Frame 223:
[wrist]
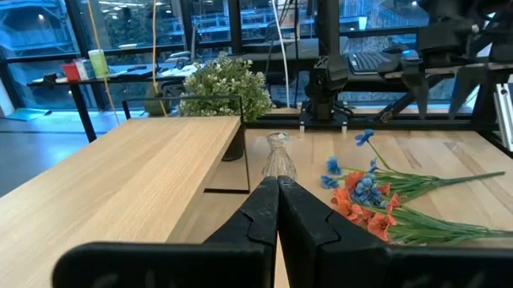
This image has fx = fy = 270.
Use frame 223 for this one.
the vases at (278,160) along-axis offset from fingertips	12.4 in
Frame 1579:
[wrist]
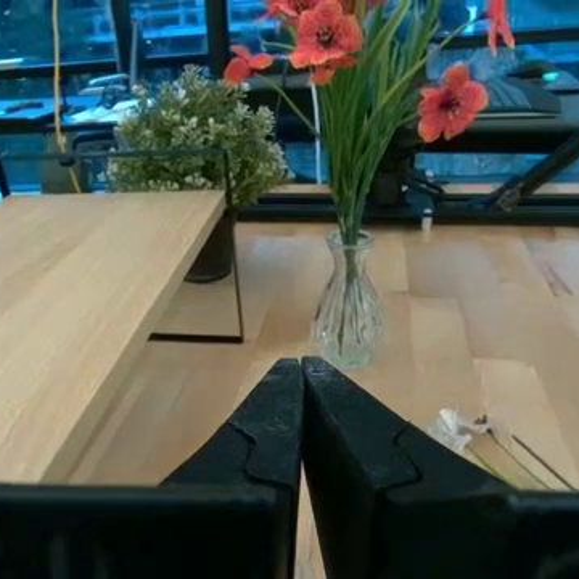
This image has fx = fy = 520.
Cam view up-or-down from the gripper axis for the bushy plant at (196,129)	Up
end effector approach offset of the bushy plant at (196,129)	16.6 in
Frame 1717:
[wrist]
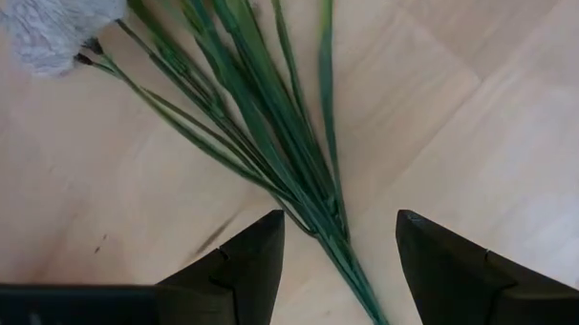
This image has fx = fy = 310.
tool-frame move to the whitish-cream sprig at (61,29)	Left by 4.1 in, up by 2.6 in, forward by 1.3 in
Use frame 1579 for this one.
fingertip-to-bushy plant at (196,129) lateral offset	Left by 2.0 in
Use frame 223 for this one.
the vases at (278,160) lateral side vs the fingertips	Right
